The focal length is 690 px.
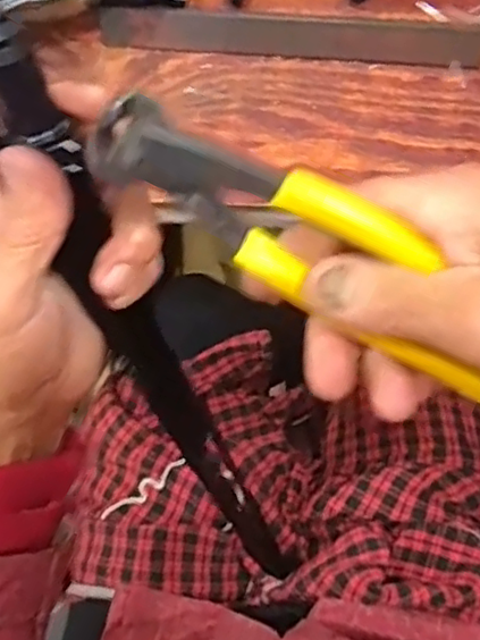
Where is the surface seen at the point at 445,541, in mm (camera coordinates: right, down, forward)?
(149, 160, 507)

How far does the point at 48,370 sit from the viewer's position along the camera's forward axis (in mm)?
282

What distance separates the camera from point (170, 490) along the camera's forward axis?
563 millimetres

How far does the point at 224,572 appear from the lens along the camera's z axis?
1.833 feet

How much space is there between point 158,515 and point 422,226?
16.28 inches

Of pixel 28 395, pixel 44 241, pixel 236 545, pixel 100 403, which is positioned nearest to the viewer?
pixel 44 241

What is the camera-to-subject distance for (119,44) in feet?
1.630

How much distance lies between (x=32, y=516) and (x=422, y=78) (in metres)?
0.369

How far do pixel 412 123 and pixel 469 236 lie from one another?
289mm

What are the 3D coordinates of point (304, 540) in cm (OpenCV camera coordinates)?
(5.1, 17.2, 55.6)

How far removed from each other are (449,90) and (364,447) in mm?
309

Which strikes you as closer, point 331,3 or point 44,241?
point 44,241

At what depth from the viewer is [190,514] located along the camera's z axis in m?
0.556

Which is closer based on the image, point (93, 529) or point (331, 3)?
point (331, 3)

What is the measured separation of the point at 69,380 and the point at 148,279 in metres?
0.055

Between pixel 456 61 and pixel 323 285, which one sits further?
pixel 456 61

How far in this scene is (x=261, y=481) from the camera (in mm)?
560

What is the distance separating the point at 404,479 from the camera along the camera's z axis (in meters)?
0.527

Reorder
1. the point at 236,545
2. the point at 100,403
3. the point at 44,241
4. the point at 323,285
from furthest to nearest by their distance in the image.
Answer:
the point at 100,403 > the point at 236,545 > the point at 44,241 > the point at 323,285

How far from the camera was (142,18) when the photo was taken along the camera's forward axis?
490 millimetres

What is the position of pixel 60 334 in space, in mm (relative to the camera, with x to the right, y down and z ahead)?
(-71, 5, 281)

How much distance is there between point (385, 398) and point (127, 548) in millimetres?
380

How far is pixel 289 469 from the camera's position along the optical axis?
0.590m
